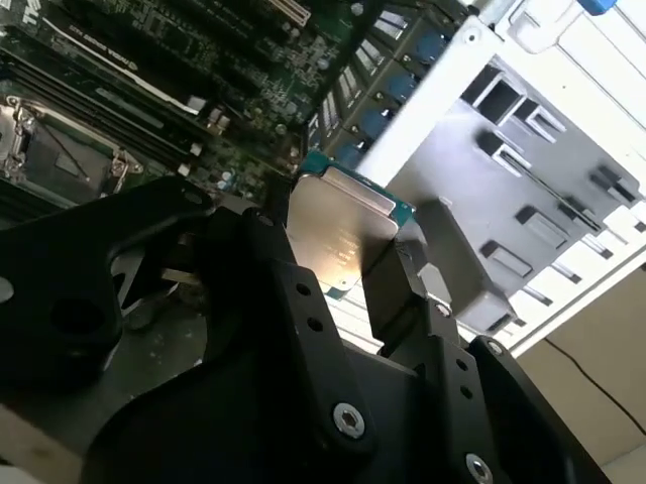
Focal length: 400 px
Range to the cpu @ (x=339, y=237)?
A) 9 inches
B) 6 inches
B
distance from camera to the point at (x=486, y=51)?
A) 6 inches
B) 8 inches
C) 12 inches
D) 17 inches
A
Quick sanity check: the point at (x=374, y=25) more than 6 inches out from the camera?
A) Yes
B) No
A
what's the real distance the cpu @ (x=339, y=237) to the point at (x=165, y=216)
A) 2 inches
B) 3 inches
B
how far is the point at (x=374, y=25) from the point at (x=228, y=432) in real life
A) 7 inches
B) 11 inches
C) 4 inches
B
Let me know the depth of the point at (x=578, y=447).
3 inches
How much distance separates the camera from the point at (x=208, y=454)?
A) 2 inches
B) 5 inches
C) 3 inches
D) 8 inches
A
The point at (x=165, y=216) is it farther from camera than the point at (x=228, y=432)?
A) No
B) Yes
B
